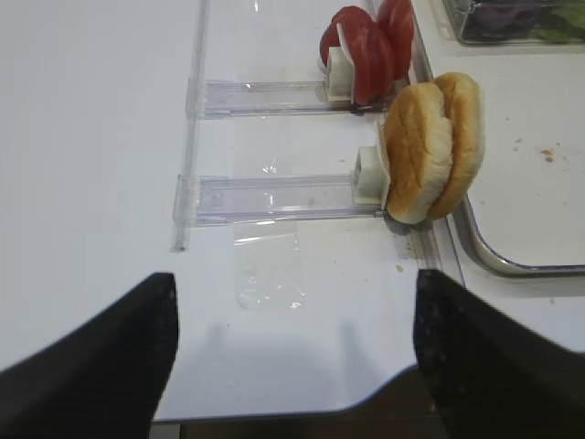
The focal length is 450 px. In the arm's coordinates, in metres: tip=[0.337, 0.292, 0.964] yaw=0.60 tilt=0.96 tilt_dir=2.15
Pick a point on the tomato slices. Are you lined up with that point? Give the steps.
Tomato slices: pixel (369, 41)
Where the gripper would land if lowered straight down: (285, 403)
Gap right in the picture ≈ 0.061 m
Gap up in the picture ≈ 0.236 m
Picture right, in the arm's axes = (cos(yaw), sin(yaw)) = (cos(0.60), sin(0.60)) = (0.825, 0.565)
Picture up, in the arm's axes = (-sin(yaw), cos(yaw)) = (-0.565, 0.825)
Move = gap right · picture right + gap up · picture up = 0.061 · (0.825, 0.565) + 0.236 · (-0.565, 0.825) = (-0.083, 0.229) m
Goal = tip + move = (0.337, 0.292) + (-0.083, 0.229) = (0.254, 0.521) m
Distance to move = √((-0.083)² + 0.229²) = 0.244 m
Lined up (within 0.02 m)? 0.244 ≥ 0.02, so no
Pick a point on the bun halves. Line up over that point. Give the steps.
Bun halves: pixel (430, 146)
Where the gripper would land if lowered straight down: (285, 403)
Gap right in the picture ≈ 0.079 m
Gap up in the picture ≈ 0.117 m
Picture right, in the arm's axes = (cos(yaw), sin(yaw)) = (cos(0.60), sin(0.60)) = (0.825, 0.565)
Picture up, in the arm's axes = (-sin(yaw), cos(yaw)) = (-0.565, 0.825)
Move = gap right · picture right + gap up · picture up = 0.079 · (0.825, 0.565) + 0.117 · (-0.565, 0.825) = (-0.001, 0.141) m
Goal = tip + move = (0.337, 0.292) + (-0.001, 0.141) = (0.336, 0.433) m
Distance to move = √((-0.001)² + 0.141²) = 0.141 m
Lined up to begin with (within 0.02 m)? 0.141 ≥ 0.02, so no
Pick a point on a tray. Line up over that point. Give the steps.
Tray: pixel (485, 251)
Where the gripper would land if lowered straight down: (285, 403)
Gap right in the picture ≈ 0.129 m
Gap up in the picture ≈ 0.087 m
Picture right, in the arm's axes = (cos(yaw), sin(yaw)) = (cos(0.60), sin(0.60)) = (0.825, 0.565)
Picture up, in the arm's axes = (-sin(yaw), cos(yaw)) = (-0.565, 0.825)
Move = gap right · picture right + gap up · picture up = 0.129 · (0.825, 0.565) + 0.087 · (-0.565, 0.825) = (0.057, 0.145) m
Goal = tip + move = (0.337, 0.292) + (0.057, 0.145) = (0.394, 0.437) m
Distance to move = √(0.057² + 0.145²) = 0.156 m
Lined up to begin with (within 0.02 m)? 0.156 ≥ 0.02, so no
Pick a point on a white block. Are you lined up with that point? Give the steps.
White block: pixel (367, 174)
Where the gripper would land if lowered straight down: (285, 403)
Gap right in the picture ≈ 0.054 m
Gap up in the picture ≈ 0.132 m
Picture right, in the arm's axes = (cos(yaw), sin(yaw)) = (cos(0.60), sin(0.60)) = (0.825, 0.565)
Picture up, in the arm's axes = (-sin(yaw), cos(yaw)) = (-0.565, 0.825)
Move = gap right · picture right + gap up · picture up = 0.054 · (0.825, 0.565) + 0.132 · (-0.565, 0.825) = (-0.030, 0.139) m
Goal = tip + move = (0.337, 0.292) + (-0.030, 0.139) = (0.307, 0.431) m
Distance to move = √((-0.030)² + 0.139²) = 0.142 m
Lined up (within 0.02 m)? 0.142 ≥ 0.02, so no
